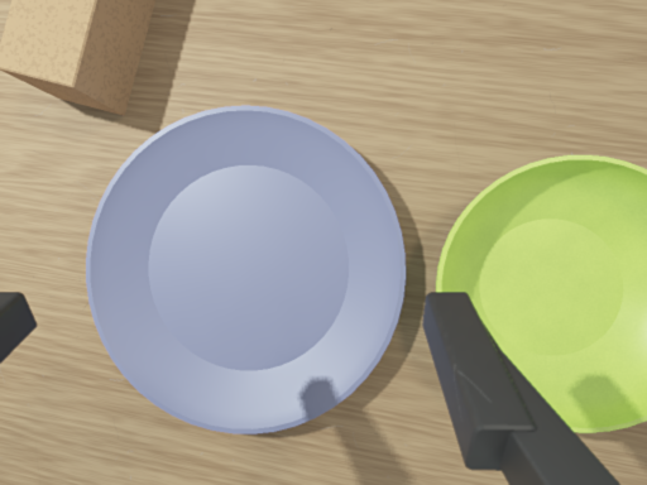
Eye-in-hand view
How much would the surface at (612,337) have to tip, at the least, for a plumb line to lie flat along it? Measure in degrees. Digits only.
63
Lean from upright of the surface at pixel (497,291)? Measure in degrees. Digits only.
90
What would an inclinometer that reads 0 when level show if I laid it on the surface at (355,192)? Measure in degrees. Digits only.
25
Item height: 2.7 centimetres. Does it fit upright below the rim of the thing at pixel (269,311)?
No
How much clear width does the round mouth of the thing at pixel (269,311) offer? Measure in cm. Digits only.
16.7
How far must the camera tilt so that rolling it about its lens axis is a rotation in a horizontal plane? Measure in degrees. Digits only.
6
